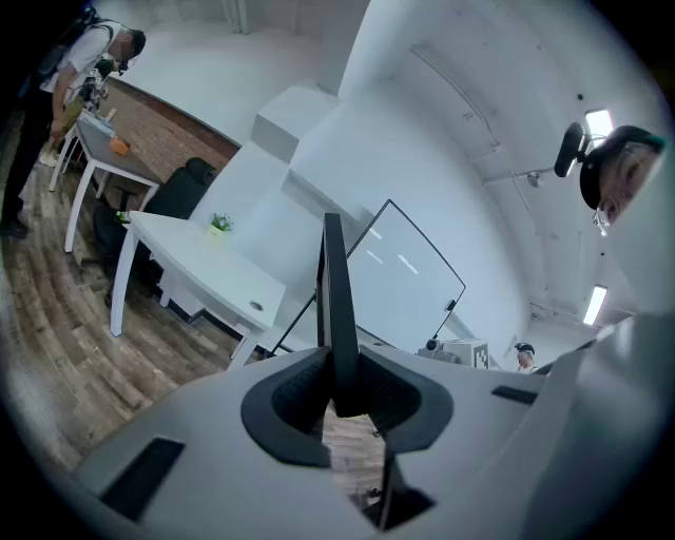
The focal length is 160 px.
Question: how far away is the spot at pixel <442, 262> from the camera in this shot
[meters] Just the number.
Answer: 1.240

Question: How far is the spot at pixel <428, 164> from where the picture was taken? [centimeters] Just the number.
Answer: 125.9

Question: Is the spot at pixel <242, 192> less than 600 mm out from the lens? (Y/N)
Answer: N

